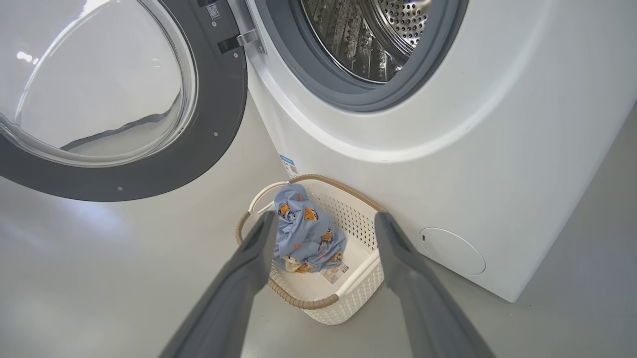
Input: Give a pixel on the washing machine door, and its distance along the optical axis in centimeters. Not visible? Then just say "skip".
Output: <219, 125>, 46.6 centimetres
